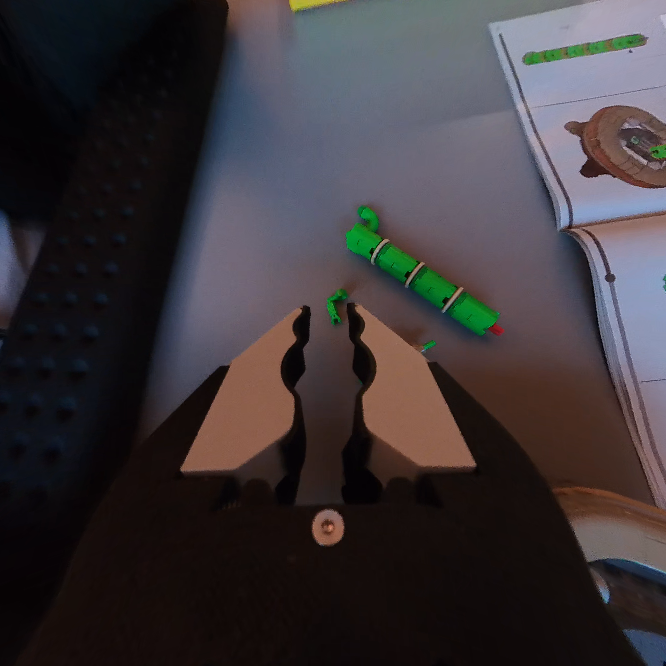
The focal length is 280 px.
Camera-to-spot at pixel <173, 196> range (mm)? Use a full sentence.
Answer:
The distance between the camera and the spot at pixel <173, 196> comes out to 203 millimetres.
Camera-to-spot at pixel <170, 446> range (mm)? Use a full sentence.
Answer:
The distance between the camera and the spot at pixel <170, 446> comes out to 68 millimetres.
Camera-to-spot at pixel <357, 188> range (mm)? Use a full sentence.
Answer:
The distance between the camera and the spot at pixel <357, 188> comes out to 201 millimetres.
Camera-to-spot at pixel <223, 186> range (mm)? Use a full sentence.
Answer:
The distance between the camera and the spot at pixel <223, 186> comes out to 217 millimetres.
